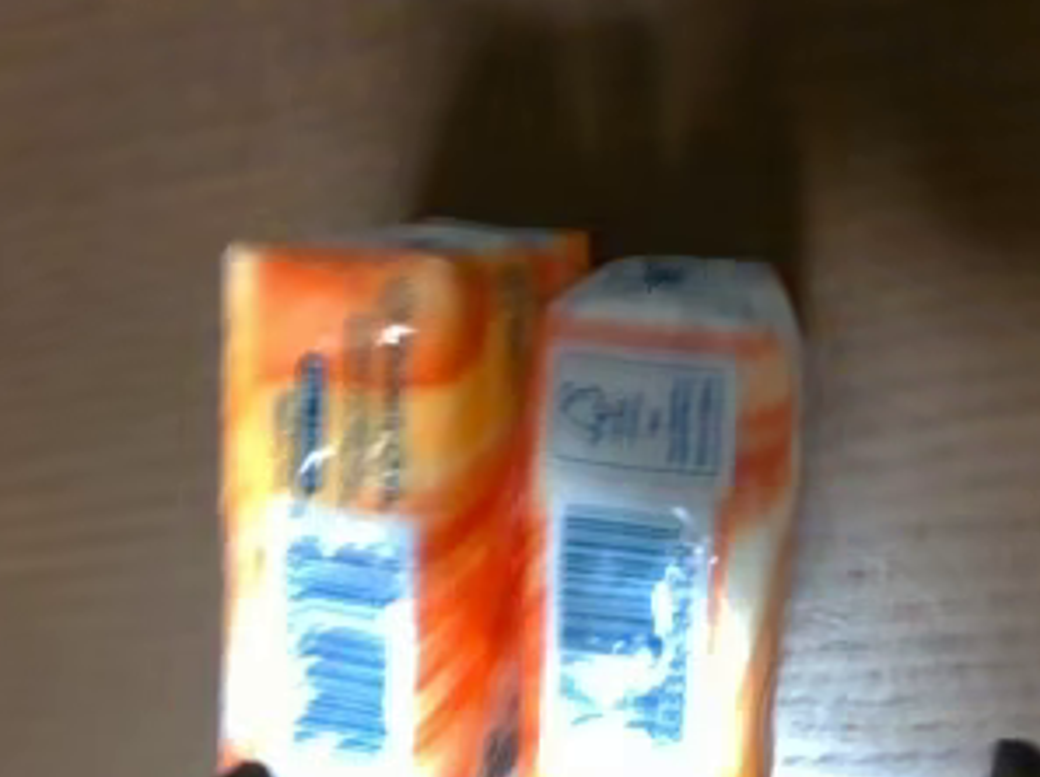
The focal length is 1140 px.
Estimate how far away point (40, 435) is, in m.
0.18
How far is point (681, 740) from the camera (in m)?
0.11
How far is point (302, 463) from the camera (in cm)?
11.6
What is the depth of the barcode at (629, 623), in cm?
11.3
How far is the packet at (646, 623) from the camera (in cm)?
11.7
